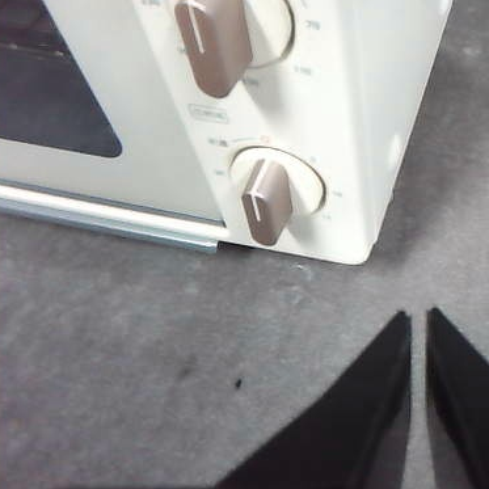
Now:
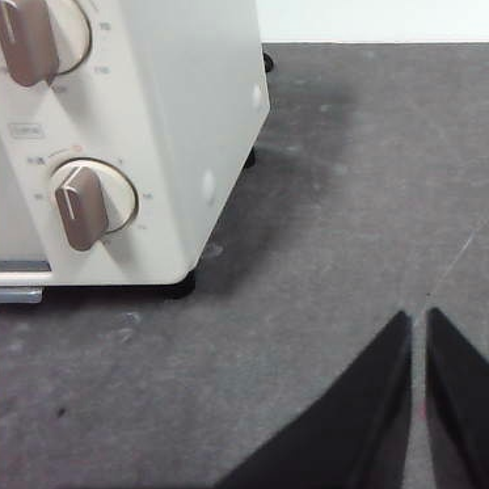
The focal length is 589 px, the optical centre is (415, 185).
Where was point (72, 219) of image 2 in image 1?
[258, 221]
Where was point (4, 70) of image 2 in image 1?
[185, 53]
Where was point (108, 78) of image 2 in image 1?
[310, 79]
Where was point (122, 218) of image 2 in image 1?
[308, 207]
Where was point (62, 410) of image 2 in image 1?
[238, 383]
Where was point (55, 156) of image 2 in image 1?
[240, 142]
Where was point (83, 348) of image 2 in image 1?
[256, 303]
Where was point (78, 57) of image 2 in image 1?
[275, 51]
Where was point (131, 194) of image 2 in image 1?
[320, 187]
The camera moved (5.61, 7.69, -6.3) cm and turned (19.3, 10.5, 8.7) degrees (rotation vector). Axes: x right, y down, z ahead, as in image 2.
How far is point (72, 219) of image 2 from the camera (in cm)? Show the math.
Match in image 1: (258, 221)
Lens distortion: small
Without the rotation = (258, 221) rotated by (-19.3, -10.5, -8.7) degrees = (138, 481)
Shift in y = 481 − 219 = 262 px
Pixels from centre = 481 − 185 = 296 px
Depth = (focal length × move down − pixels from centre × move ahead) ÷ shift = (589 × 7.69 − 296 × (-6.3)) ÷ 262 = (4529.41 − (-1864.8)) ÷ 262 = 6394.21 ÷ 262 = 24.4 cm
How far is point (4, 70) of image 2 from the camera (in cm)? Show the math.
Match in image 1: (185, 53)
Lens distortion: small
Without the rotation = (185, 53) rotated by (-19.3, -10.5, -8.7) degrees = (48, 299)
Shift in y = 299 − 70 = 229 px
Pixels from centre = 299 − 185 = 114 px
Depth = (focal length × move down − pixels from centre × move ahead) ÷ shift = (589 × 7.69 − 114 × (-6.3)) ÷ 229 = (4529.41 − (-718.2)) ÷ 229 = 5247.61 ÷ 229 = 22.9 cm
